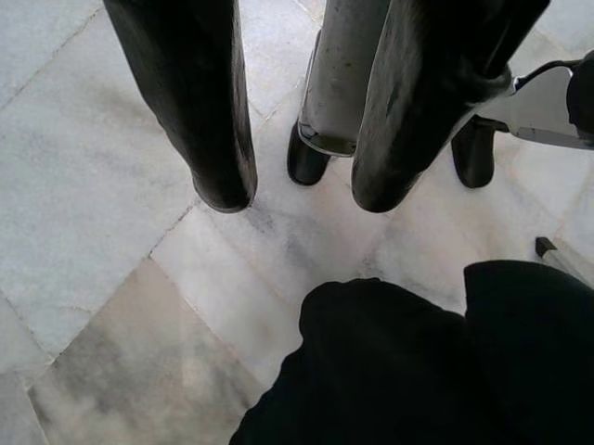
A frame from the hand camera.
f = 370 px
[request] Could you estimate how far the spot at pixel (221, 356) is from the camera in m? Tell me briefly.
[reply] Approximately 0.624 m.
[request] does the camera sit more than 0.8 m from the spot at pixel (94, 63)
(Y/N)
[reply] N.
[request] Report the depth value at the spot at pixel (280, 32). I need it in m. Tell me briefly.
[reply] Roughly 0.608 m from the viewpoint.
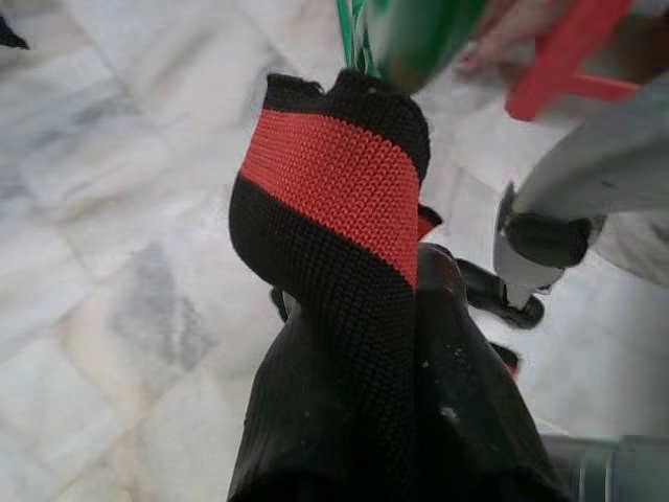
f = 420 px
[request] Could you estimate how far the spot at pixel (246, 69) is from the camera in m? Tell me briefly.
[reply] Approximately 0.907 m.
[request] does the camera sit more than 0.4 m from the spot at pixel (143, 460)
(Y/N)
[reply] Y.
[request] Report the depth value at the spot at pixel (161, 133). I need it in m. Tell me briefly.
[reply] Roughly 0.879 m from the viewpoint.
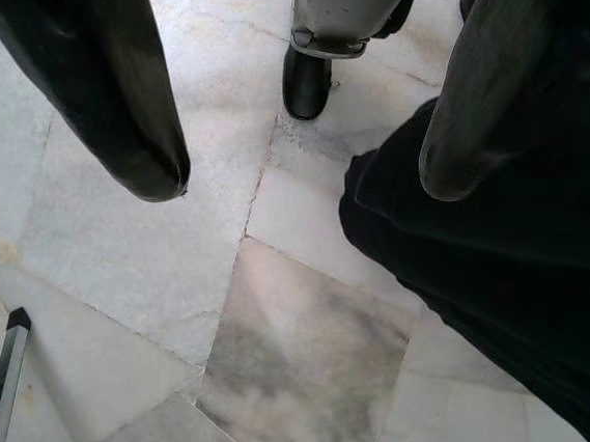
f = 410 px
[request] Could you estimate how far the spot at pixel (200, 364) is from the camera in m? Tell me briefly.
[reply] Approximately 0.660 m.
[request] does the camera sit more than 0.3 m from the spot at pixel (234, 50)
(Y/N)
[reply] Y.
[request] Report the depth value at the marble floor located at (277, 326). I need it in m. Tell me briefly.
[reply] Roughly 0.662 m from the viewpoint.
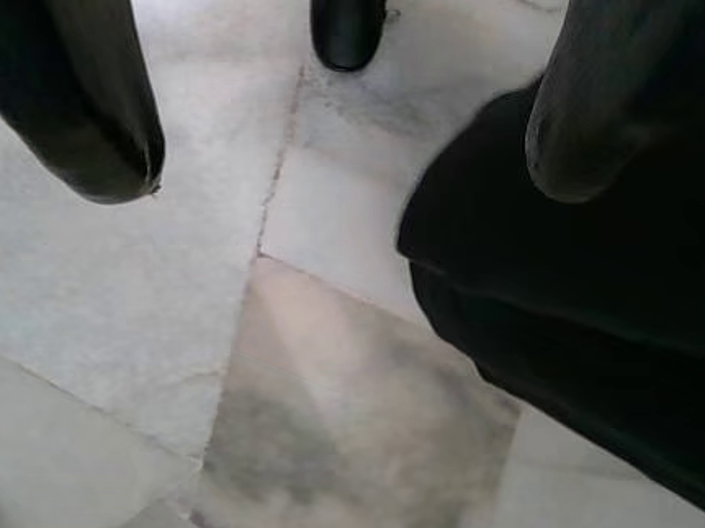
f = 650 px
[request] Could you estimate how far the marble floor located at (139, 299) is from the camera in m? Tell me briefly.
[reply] Approximately 0.641 m.
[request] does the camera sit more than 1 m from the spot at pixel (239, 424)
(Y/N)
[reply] N.
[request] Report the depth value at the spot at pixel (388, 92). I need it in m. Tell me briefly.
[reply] Roughly 0.621 m from the viewpoint.
